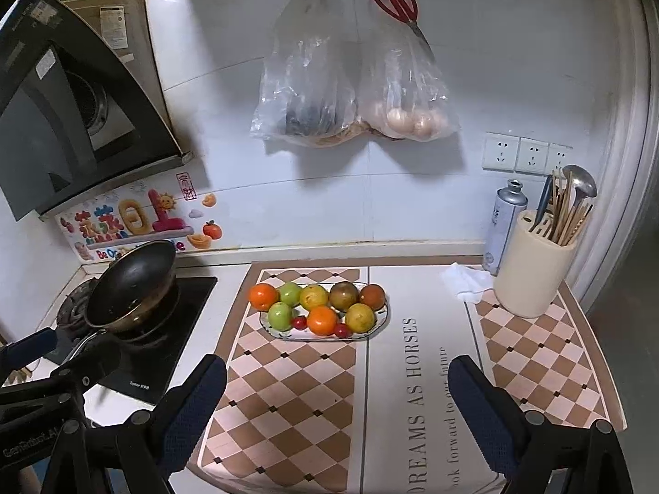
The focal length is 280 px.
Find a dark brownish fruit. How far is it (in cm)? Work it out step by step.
Location: (344, 294)
Endpoints: (330, 304), (355, 286)
Size in pixels = √((355 - 330)² + (304 - 286)²) = 31 px
Actual size ≈ 6.2 cm
Distance = focal length · actual size / size in pixels = 280 · 6.2 / 31 = 56.0 cm
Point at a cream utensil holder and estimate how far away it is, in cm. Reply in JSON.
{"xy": [535, 265], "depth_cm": 45.3}
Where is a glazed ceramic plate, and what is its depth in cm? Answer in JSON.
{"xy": [382, 315], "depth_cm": 56.9}
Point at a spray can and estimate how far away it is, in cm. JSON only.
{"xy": [512, 201], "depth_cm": 51.1}
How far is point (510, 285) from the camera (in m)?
0.53
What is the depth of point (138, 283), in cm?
66.0
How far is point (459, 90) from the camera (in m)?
0.44
